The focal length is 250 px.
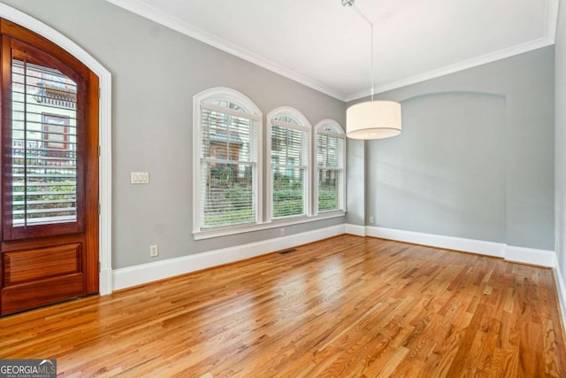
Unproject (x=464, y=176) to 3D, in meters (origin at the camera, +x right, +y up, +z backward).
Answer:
(3.08, 0.21, -4.19)

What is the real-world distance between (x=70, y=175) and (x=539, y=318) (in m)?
4.44

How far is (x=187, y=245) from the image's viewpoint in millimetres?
3145

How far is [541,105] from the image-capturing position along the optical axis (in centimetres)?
340

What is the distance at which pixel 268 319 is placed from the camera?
2.12m

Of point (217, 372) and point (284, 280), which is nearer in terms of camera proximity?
point (217, 372)

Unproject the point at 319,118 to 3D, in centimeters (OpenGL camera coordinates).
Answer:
(74, 143, -498)

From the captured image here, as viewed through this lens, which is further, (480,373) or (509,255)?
(509,255)

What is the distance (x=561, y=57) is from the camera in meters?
2.61

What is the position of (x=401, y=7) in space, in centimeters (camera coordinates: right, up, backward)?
(130, 200, -273)

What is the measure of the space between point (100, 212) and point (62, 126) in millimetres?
887

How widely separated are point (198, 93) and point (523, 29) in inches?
166

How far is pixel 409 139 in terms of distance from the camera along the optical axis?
4.80m

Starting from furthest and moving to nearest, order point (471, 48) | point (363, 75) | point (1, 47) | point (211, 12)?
point (363, 75)
point (471, 48)
point (211, 12)
point (1, 47)

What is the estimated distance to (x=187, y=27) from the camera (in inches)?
121

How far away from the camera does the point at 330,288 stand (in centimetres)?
276

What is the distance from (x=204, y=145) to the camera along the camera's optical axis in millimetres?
3297

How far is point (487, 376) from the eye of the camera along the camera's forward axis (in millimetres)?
1487

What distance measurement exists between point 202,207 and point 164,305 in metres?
1.27

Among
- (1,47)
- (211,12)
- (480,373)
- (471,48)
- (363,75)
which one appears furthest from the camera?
(363,75)

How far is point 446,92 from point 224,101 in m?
3.77

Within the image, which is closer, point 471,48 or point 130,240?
point 130,240

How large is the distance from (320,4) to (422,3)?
3.61 ft
